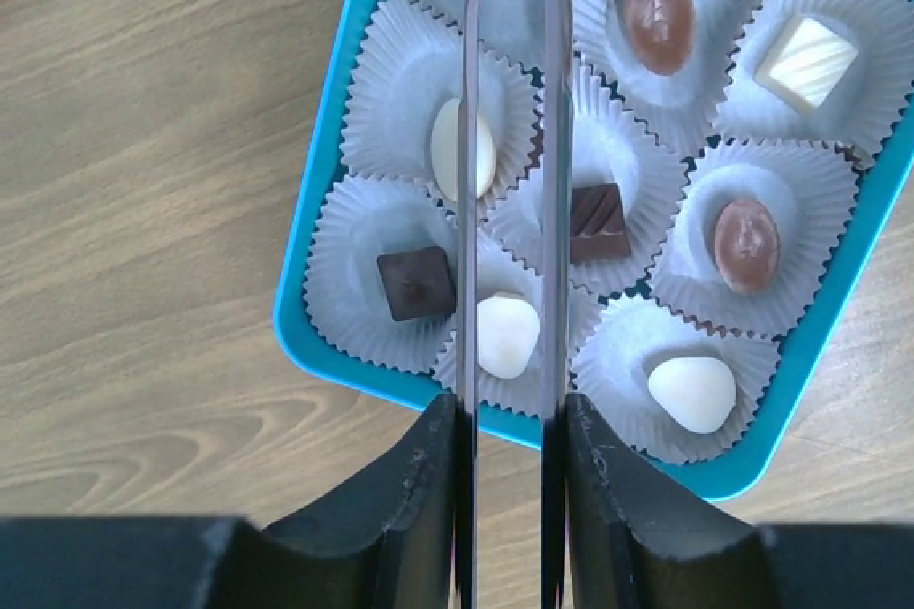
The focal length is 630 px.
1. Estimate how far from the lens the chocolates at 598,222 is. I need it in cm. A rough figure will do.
~23 cm
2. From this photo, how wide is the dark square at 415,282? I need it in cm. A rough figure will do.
~3 cm
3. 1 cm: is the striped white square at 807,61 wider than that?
yes
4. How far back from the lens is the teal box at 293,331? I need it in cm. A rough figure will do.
~23 cm
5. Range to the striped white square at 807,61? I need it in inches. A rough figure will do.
~9 in
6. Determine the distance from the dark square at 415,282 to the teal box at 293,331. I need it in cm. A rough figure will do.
~5 cm
